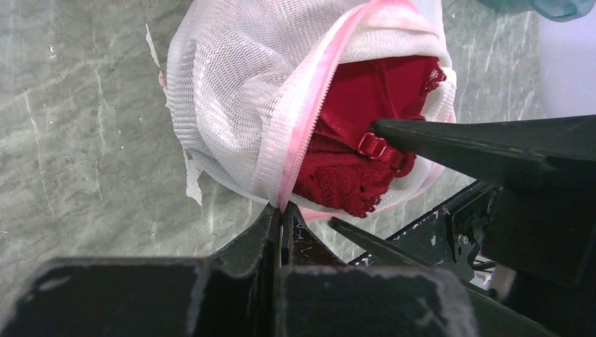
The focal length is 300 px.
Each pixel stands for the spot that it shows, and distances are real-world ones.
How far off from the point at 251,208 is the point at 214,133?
0.119 meters

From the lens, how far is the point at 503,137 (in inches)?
4.42

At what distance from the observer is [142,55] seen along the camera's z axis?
17.8cm

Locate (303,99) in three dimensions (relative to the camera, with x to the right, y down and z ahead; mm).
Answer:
(2, -24, 103)

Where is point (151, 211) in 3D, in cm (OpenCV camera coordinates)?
(-9.0, 2.6, 18.7)

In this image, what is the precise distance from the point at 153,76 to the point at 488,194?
420mm

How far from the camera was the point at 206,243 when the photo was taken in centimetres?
20.7

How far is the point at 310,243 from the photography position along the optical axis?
9.1 cm

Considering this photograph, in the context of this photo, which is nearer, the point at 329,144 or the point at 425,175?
the point at 329,144

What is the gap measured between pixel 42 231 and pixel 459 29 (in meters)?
0.437

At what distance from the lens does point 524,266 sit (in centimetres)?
12.7

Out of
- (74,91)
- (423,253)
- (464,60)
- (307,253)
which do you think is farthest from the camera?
(464,60)

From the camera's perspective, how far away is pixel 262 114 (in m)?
0.110

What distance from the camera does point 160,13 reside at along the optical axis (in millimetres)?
182

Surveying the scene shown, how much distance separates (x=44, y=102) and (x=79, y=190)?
48 mm

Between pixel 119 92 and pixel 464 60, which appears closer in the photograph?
pixel 119 92

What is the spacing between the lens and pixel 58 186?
6.30 inches
